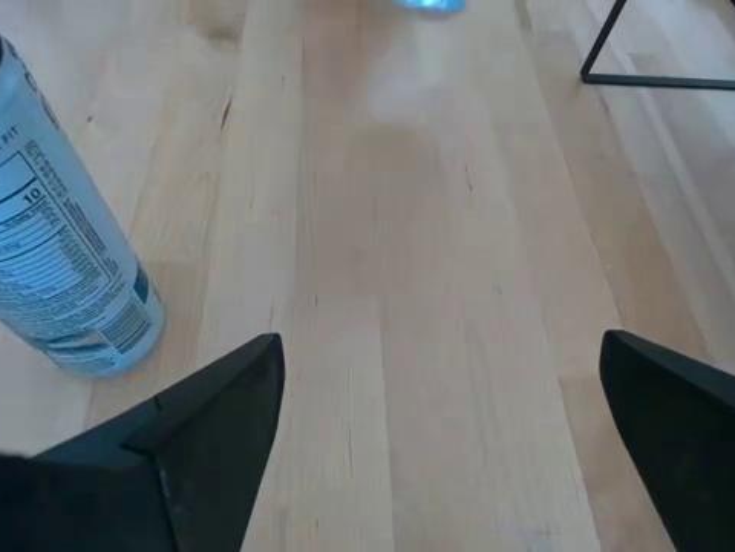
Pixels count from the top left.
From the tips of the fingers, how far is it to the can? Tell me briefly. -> Something like 134 mm.
